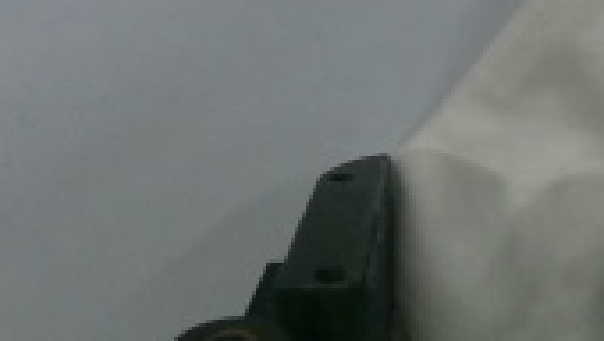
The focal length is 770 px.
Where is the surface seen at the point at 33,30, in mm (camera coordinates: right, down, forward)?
(-45, -24, 143)

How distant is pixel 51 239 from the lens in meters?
0.126

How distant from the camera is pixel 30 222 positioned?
128 millimetres

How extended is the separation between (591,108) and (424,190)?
2.7 cm

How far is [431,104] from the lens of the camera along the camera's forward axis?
11.6cm

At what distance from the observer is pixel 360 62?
0.131m

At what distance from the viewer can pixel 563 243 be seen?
9.5 centimetres

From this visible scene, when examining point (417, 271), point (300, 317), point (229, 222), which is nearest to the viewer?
point (300, 317)

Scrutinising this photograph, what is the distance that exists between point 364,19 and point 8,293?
7.0 cm

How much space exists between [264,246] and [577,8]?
2.27 inches

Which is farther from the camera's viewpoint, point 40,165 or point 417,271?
point 40,165

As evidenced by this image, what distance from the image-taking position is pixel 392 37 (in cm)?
13.2

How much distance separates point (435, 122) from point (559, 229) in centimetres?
2.4

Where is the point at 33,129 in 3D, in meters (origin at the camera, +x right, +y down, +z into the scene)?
(-0.042, -0.007, 0.135)

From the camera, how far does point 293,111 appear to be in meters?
0.129

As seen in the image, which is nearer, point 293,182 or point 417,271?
point 417,271

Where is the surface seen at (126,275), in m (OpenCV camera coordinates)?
(-0.025, 0.016, 0.122)

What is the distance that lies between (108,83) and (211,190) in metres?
0.027

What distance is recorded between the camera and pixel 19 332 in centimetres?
12.1

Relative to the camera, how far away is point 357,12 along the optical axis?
0.135 metres

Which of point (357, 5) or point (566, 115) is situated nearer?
point (566, 115)

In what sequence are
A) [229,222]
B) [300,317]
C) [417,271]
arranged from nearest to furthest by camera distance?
1. [300,317]
2. [417,271]
3. [229,222]
